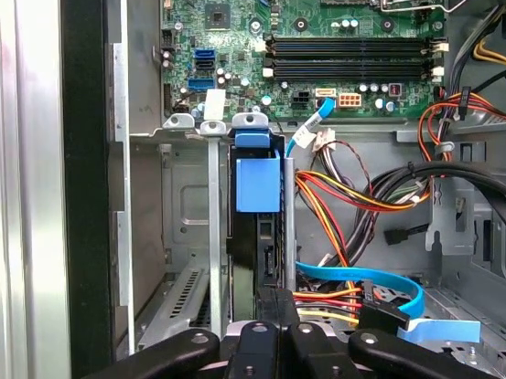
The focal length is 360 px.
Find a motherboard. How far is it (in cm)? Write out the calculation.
Position in the image: (275, 23)
Edges: (161, 31), (444, 31)
Size in the image = 444 - 161 = 283 px
True size ≈ 24.2 cm
Depth = focal length · true size / size in the image = 360 · 24.2 / 283 = 30.8 cm
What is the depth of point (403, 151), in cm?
32.5
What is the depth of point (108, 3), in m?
0.160
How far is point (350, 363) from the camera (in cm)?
9.0
